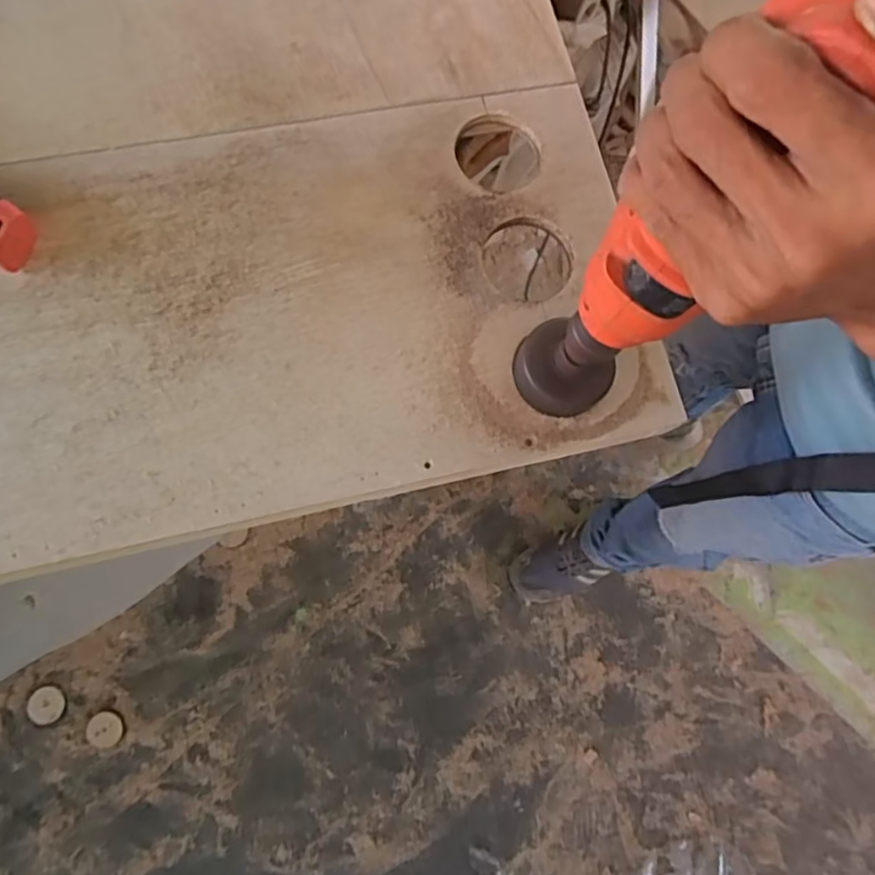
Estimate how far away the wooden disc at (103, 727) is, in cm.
107.4
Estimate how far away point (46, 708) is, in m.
1.075
